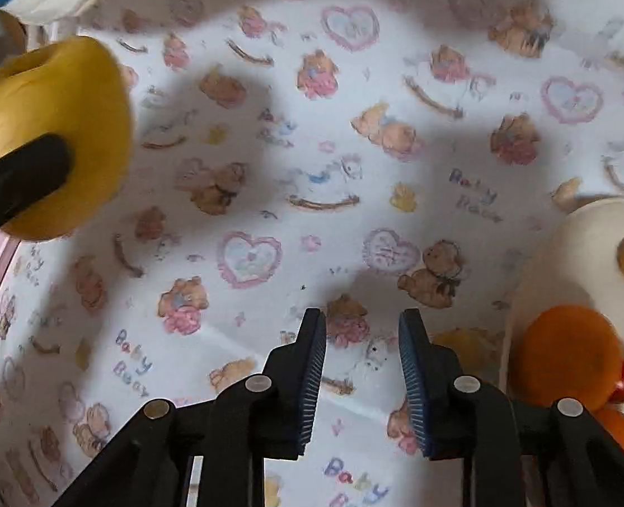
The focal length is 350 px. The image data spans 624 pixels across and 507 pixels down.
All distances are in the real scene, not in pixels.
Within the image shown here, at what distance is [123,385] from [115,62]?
0.519 feet

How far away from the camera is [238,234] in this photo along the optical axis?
0.187 metres

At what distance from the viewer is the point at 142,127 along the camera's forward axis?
23.8 centimetres

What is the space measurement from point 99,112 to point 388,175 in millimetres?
151

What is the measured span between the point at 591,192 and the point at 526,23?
115 mm

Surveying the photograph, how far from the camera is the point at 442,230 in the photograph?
17.1 centimetres

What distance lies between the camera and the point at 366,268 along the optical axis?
16.9 cm

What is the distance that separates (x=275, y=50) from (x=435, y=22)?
11.0cm

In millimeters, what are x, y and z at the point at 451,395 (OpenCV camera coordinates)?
(31, 34, 71)

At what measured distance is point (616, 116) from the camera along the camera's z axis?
0.117 meters

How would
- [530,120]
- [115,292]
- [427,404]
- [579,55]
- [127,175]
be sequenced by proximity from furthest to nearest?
[127,175]
[115,292]
[530,120]
[579,55]
[427,404]

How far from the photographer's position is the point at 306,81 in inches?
8.17

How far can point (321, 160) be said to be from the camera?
7.81 inches

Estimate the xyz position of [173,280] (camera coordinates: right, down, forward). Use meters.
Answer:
(-0.078, 0.016, 0.182)

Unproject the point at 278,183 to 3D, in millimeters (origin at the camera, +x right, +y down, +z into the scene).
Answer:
(-20, -40, 196)

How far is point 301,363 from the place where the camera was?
0.087 meters

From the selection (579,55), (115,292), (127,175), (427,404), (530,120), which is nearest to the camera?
(427,404)

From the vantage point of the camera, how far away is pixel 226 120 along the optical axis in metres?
0.224

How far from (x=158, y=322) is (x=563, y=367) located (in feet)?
0.631

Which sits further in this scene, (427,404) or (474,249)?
(474,249)

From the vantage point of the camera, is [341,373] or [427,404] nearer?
[427,404]

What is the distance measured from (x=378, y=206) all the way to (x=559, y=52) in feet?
0.420

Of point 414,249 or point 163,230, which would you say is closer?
point 414,249
